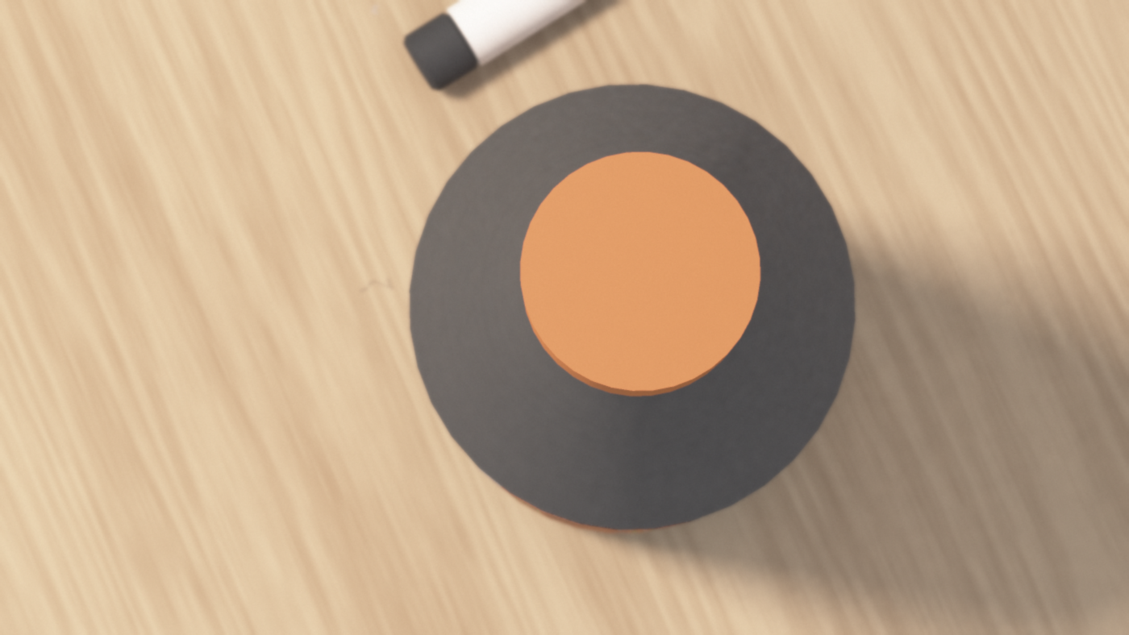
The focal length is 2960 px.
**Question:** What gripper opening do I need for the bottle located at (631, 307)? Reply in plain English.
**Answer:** Maybe 6.3 cm.

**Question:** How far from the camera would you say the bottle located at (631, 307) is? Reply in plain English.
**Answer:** I'd say 37.0 cm.

